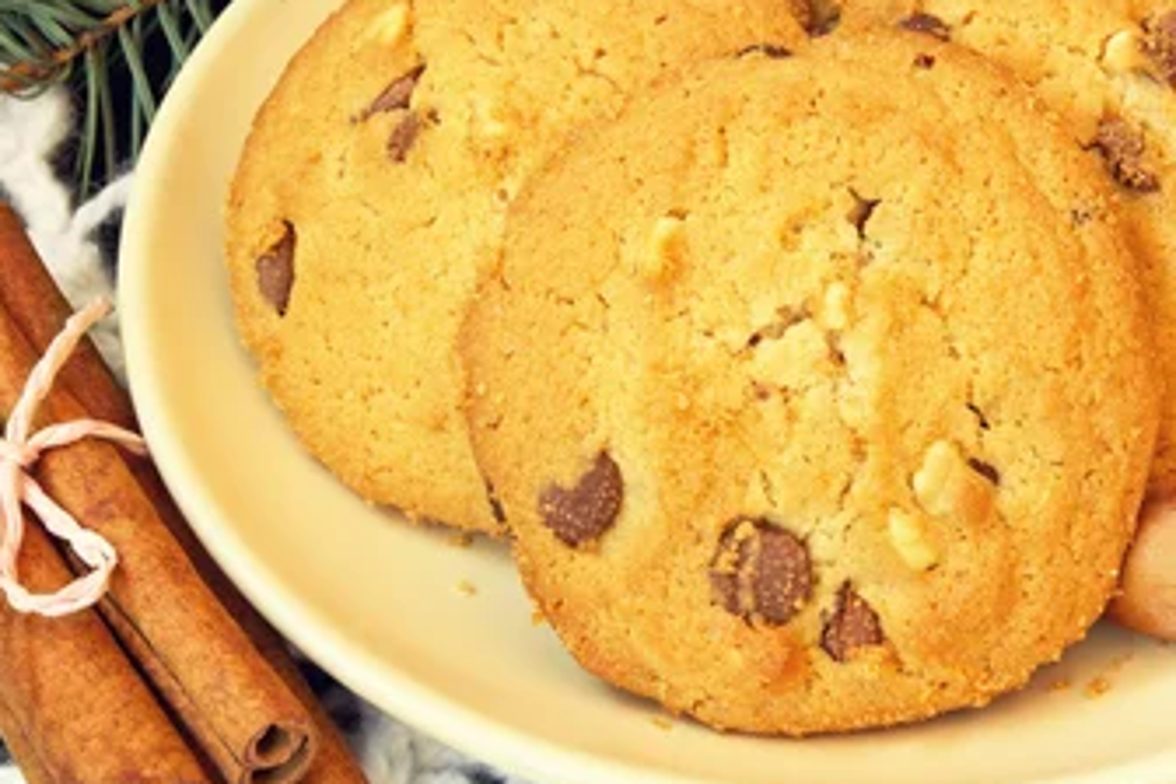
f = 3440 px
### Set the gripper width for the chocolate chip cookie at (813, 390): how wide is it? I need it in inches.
2.9 inches

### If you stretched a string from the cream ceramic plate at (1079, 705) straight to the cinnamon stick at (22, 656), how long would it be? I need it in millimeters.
115 millimeters

